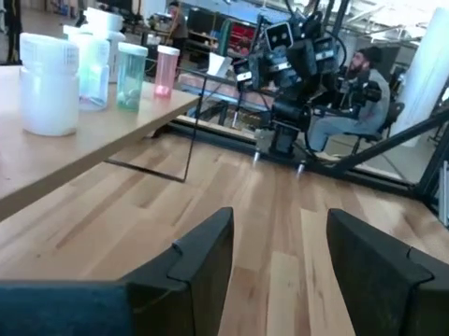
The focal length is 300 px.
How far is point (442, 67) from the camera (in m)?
4.035
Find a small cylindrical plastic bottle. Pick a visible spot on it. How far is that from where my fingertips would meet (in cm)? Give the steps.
Where the fingertips would meet: at (286, 223), depth ≈ 11.0 cm
Small cylindrical plastic bottle: at (49, 54), depth ≈ 18.3 cm
Forward = object depth − fingertip depth = 18.3 − 11.0 = 7.3 cm
Right of the fingertips ≈ -13.8 cm
Down from the fingertips ≈ -9.0 cm
Straight-line distance = √(forward² + right² + down²) = √(7.3² + (-13.8)² + (-9.0)²) = 18.0 cm
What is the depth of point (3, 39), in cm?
332.2
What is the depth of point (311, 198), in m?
0.579
